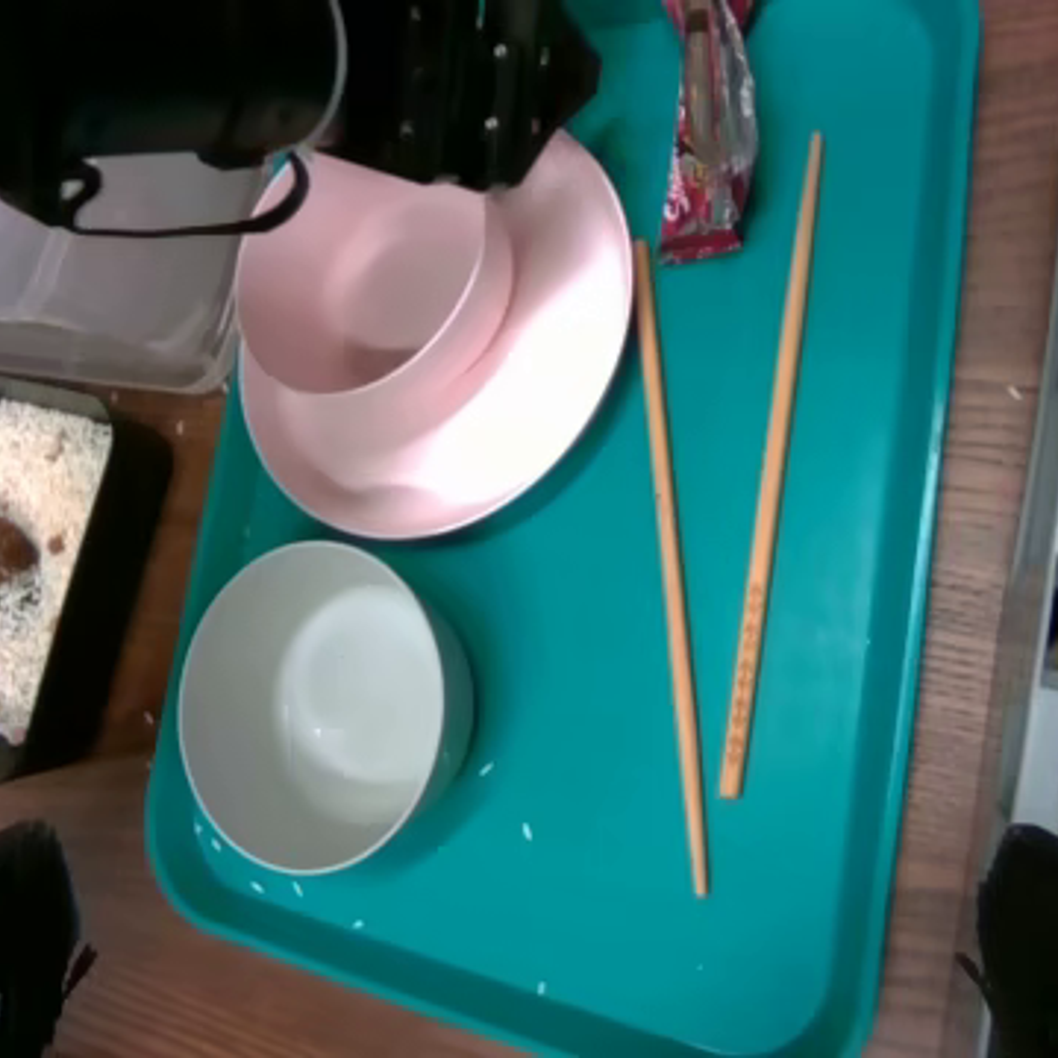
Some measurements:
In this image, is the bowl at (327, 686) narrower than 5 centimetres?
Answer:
no
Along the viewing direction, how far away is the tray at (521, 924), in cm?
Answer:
The depth is 34.9 centimetres.
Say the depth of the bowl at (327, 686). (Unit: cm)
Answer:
Approximately 39.8 centimetres.
